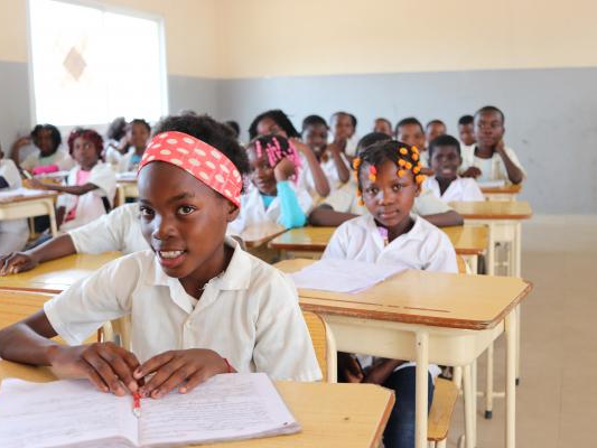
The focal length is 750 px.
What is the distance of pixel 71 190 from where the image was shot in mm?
4776

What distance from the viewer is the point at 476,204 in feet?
12.9

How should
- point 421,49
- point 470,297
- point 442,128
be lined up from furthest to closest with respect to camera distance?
1. point 421,49
2. point 442,128
3. point 470,297

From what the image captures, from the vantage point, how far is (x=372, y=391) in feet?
3.44

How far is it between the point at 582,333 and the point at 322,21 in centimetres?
620

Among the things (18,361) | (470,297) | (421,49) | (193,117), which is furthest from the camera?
(421,49)

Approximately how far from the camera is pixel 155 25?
8.82 metres

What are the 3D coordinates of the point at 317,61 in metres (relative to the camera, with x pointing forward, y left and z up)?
(9.22, -0.23, 2.00)

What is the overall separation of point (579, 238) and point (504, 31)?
2595mm

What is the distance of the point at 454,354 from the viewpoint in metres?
1.77

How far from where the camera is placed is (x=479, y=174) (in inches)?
212

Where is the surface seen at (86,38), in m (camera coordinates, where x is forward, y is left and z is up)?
(7.61, 2.13, 1.87)

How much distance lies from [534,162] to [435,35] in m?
1.82

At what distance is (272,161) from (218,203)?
6.91ft

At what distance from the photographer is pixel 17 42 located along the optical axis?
668 centimetres

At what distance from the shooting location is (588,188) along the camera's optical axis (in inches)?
316

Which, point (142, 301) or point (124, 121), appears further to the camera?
point (124, 121)

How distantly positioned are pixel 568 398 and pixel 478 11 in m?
6.14

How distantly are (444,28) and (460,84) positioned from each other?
661 mm

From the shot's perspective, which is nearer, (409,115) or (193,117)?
(193,117)

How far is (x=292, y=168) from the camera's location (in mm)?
3397

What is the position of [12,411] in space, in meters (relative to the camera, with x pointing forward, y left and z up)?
(0.99, 0.37, -0.25)

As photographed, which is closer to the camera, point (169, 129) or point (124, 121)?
point (169, 129)
